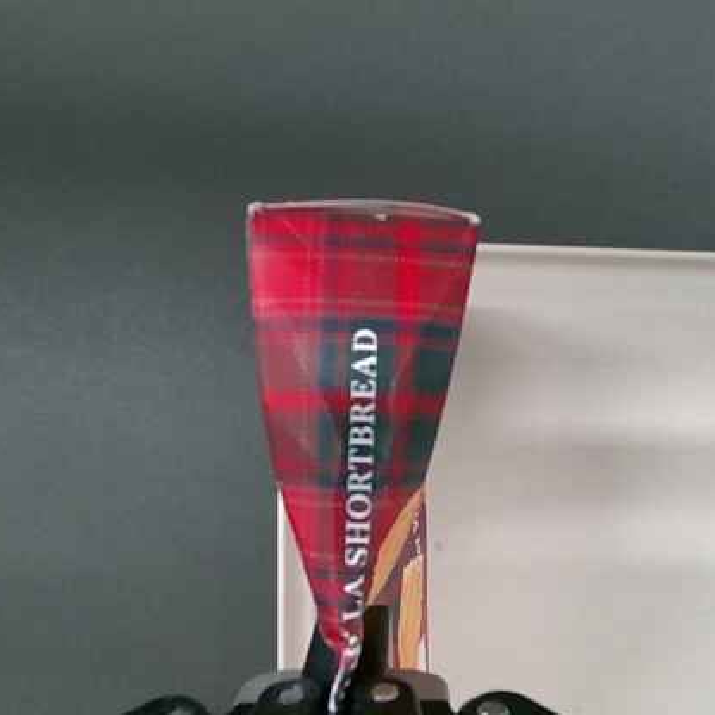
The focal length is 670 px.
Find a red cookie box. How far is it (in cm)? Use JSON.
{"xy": [360, 414], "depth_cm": 11.3}
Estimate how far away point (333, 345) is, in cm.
11.2
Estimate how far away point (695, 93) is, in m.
0.288
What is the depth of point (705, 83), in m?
0.288
